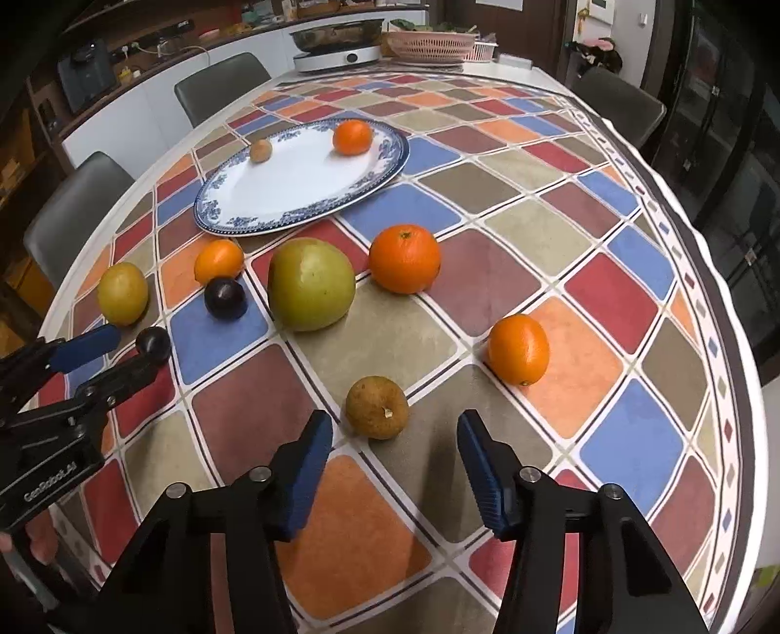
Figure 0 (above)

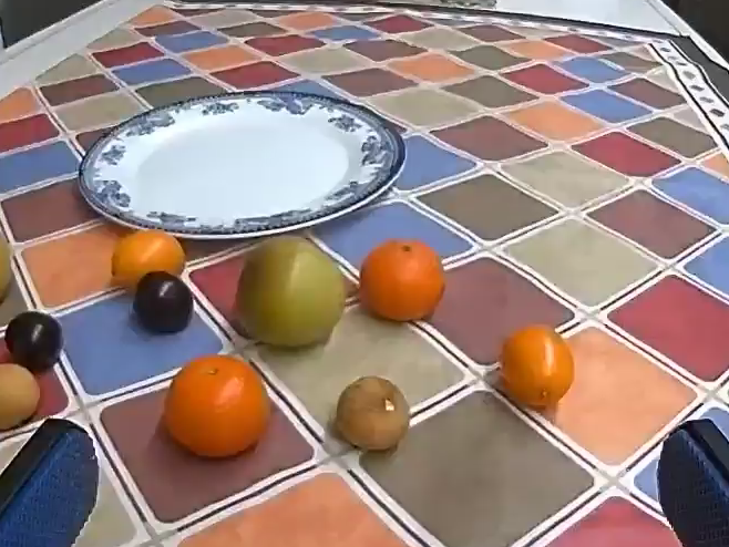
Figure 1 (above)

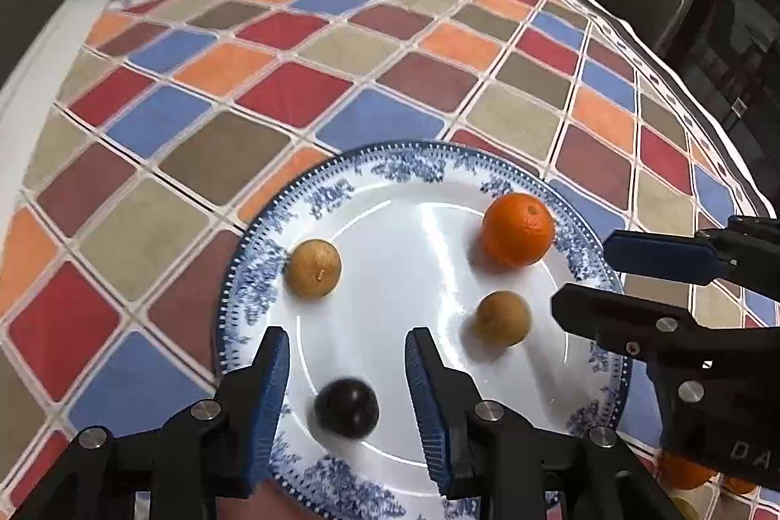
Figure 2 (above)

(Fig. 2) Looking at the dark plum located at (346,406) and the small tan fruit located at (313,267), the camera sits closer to the dark plum.
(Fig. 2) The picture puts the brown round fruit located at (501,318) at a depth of 6.5 inches.
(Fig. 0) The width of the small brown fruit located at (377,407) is 1.1 inches.
